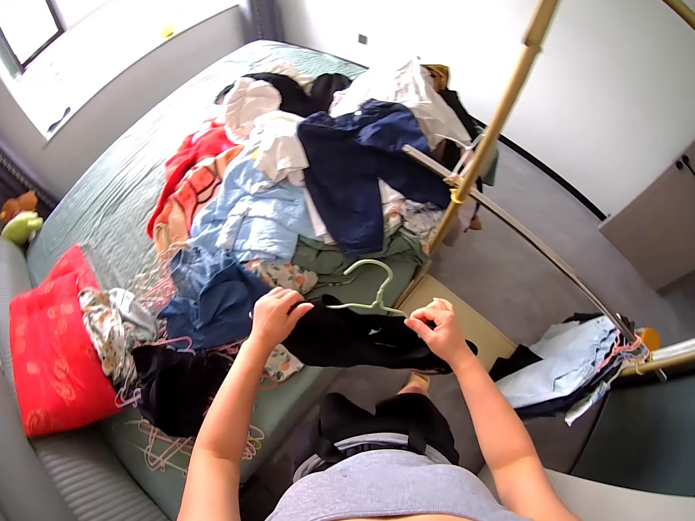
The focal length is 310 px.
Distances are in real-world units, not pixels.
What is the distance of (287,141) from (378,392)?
157.9cm

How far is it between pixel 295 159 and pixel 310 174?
72 mm

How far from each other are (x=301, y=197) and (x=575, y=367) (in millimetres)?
1036

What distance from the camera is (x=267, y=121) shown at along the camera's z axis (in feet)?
3.201

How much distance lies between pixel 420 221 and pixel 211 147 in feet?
2.799

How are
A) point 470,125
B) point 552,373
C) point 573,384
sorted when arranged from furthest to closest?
point 470,125 → point 552,373 → point 573,384

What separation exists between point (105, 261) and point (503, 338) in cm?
186.9

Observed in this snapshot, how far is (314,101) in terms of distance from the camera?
1.126 meters

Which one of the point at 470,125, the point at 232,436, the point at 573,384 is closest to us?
the point at 232,436

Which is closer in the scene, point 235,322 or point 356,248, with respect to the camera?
point 235,322

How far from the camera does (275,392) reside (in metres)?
0.852

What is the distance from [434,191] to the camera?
3.260 ft

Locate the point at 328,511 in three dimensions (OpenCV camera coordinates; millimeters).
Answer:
(-18, 228, 209)

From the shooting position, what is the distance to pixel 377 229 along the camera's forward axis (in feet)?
3.127

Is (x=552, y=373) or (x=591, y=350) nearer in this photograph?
(x=591, y=350)

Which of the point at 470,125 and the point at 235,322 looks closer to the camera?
the point at 235,322

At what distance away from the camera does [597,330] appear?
77.2cm

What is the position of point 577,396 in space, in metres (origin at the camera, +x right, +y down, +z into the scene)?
(0.687, 0.396, 0.647)

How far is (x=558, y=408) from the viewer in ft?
2.270

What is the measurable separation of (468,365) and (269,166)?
2.616 feet

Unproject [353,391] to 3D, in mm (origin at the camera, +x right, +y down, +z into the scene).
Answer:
(41, 876, 1919)

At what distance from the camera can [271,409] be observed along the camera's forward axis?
82.3 centimetres

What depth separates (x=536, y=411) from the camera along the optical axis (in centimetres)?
74.2
